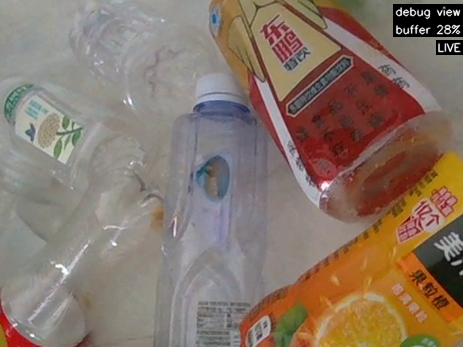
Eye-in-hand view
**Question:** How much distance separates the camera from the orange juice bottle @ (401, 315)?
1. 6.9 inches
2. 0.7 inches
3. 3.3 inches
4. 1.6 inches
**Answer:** 1. 6.9 inches

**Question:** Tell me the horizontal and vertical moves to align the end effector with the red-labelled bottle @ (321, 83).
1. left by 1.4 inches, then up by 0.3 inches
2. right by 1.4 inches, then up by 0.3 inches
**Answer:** 2. right by 1.4 inches, then up by 0.3 inches

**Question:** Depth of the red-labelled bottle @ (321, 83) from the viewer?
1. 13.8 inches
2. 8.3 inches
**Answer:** 2. 8.3 inches

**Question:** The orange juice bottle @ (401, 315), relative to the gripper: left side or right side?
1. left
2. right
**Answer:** 2. right

